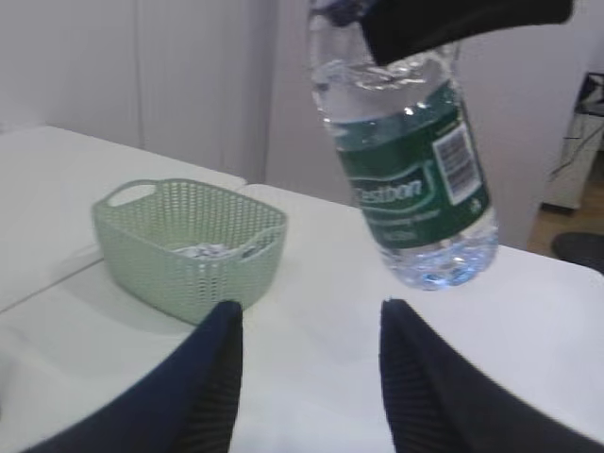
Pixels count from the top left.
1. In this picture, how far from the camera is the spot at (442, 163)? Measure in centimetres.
Approximately 20.2cm
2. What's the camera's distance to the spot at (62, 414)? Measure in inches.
Approximately 15.2in
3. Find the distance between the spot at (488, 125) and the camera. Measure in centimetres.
Approximately 167.6cm
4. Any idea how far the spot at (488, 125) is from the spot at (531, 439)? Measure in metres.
Approximately 1.765m
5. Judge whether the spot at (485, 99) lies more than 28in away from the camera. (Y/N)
Y
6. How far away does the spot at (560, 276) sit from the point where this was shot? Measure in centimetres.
Approximately 65.4cm
